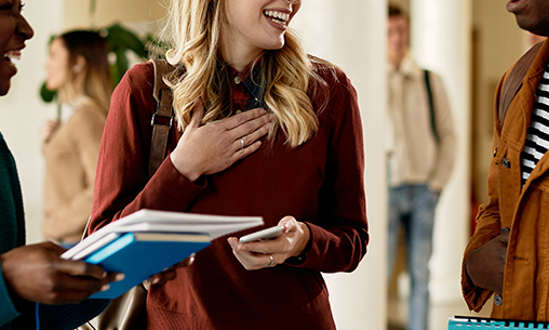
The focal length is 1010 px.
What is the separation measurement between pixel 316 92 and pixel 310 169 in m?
0.16

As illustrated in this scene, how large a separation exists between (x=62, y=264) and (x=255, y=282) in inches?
26.0

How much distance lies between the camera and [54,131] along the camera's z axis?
13.9 ft

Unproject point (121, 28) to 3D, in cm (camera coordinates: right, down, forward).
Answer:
(-84, -75, 552)

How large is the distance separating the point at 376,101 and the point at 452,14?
4682 millimetres

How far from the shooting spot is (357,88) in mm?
4042

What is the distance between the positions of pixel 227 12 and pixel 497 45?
1123 cm

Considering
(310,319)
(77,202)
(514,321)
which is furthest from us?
(77,202)

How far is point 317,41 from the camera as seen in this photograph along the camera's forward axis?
13.3 ft

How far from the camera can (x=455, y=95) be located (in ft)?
28.2

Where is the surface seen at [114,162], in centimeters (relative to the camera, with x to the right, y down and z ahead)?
(-31, 0, 195)

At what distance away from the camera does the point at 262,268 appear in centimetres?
191

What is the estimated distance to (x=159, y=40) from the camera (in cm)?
217

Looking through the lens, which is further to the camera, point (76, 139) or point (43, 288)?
point (76, 139)

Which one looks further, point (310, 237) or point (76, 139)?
point (76, 139)

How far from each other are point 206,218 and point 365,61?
2839 millimetres

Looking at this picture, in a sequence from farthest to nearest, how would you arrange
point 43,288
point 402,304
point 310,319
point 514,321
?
point 402,304, point 310,319, point 514,321, point 43,288

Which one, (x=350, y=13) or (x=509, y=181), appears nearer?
(x=509, y=181)

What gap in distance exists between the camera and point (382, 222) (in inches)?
163

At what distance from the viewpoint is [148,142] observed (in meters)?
1.98

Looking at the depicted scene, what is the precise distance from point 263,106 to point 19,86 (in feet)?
19.3

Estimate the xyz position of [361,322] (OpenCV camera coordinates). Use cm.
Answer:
(35, 64, 413)

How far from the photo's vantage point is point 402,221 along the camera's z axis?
6.33 m
